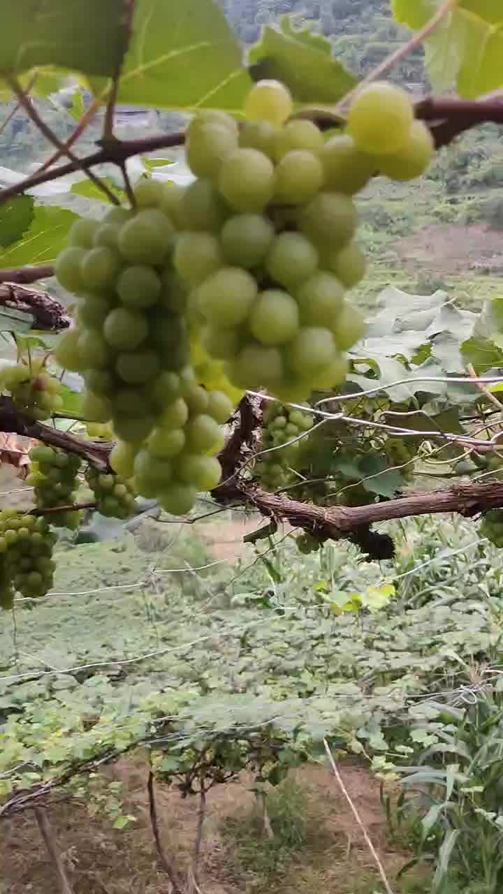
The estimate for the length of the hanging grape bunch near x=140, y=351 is 16cm.
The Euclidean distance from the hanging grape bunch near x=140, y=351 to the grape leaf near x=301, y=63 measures 16cm.
